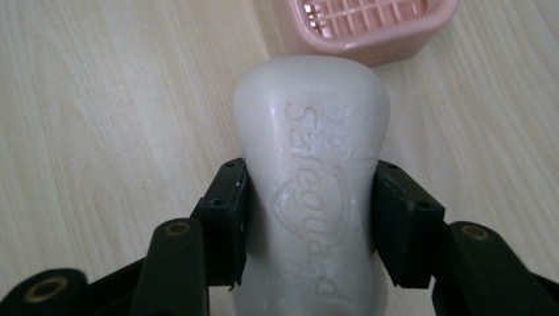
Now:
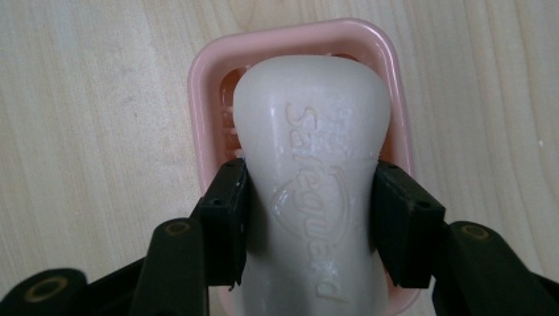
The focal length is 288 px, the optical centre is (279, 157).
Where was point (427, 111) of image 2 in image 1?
out of view
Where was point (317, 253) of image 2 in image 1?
moved
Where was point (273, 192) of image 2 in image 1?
moved
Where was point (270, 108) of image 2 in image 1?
moved
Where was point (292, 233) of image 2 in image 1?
moved
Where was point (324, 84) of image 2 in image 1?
moved
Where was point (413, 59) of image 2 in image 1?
out of view
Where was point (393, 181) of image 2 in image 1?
on the gripper
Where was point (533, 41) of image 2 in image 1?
out of view
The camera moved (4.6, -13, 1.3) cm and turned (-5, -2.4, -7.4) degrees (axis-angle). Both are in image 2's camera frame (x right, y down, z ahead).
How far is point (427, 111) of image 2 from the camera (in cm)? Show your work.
Match in image 1: out of view, so can't triangulate
Depth ≈ 14.4 cm
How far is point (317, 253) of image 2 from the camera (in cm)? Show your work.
Match in image 1: it moved, so can't triangulate
Depth ≈ 6.7 cm
